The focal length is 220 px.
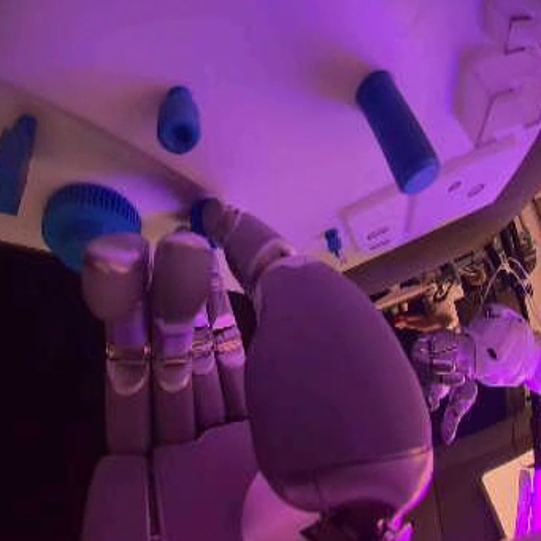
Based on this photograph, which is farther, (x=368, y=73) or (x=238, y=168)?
(x=238, y=168)

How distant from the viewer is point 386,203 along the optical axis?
0.521 ft

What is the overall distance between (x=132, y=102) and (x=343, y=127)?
0.08 metres

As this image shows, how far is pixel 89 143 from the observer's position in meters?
0.07

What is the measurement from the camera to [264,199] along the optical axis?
12.6 centimetres

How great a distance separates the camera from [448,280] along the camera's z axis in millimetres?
1096

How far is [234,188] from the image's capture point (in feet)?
0.36

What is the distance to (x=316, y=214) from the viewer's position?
0.536 feet

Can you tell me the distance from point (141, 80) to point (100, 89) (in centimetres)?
1.3

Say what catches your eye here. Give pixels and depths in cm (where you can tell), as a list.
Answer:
- blue peg (178, 122): 5.2 cm
- blue gear (91, 218)

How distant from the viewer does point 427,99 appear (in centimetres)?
7.6

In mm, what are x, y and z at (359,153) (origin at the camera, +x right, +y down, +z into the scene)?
(48, -51, 105)

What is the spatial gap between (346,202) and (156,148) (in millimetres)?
131

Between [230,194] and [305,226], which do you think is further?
[305,226]

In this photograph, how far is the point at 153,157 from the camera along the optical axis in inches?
3.25

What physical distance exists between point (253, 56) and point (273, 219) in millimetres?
102

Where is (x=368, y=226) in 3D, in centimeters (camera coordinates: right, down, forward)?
(9.0, -3.4, 18.5)
